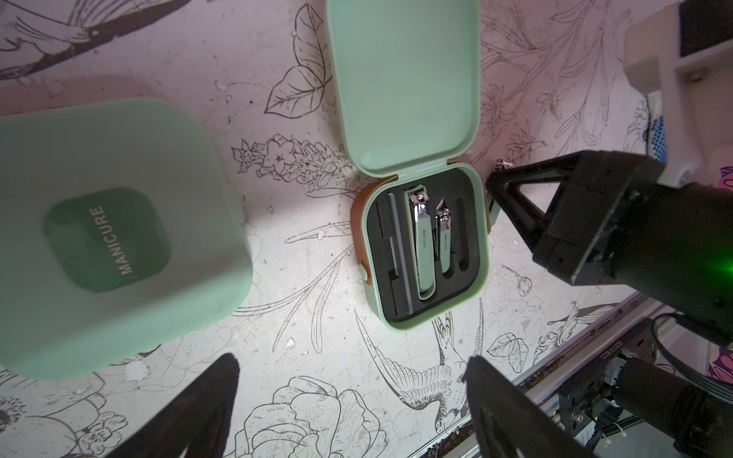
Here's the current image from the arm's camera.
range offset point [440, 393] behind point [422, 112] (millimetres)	50
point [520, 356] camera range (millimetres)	280
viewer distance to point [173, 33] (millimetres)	134
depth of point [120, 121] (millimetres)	111
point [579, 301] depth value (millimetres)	308
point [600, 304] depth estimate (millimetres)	326
